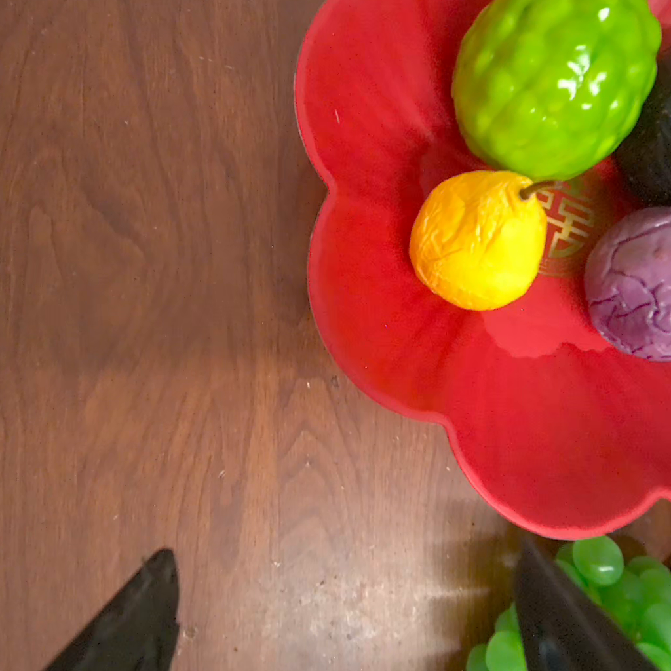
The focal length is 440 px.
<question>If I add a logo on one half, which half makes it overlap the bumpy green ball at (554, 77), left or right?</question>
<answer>right</answer>
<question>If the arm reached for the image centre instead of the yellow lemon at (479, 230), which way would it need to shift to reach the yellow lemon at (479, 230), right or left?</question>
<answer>right</answer>
